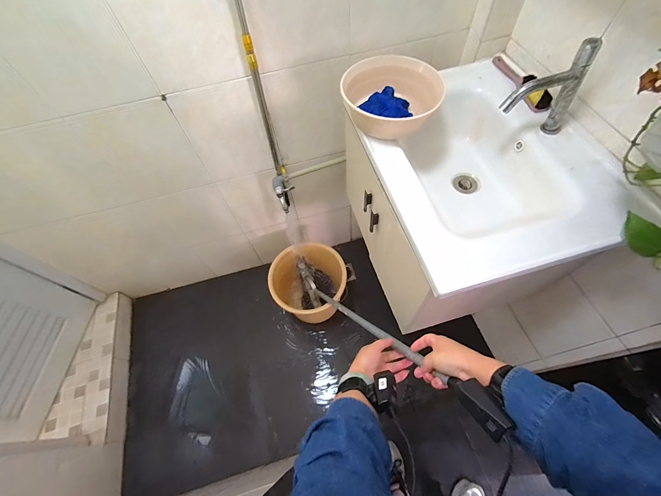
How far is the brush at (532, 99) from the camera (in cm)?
76.9
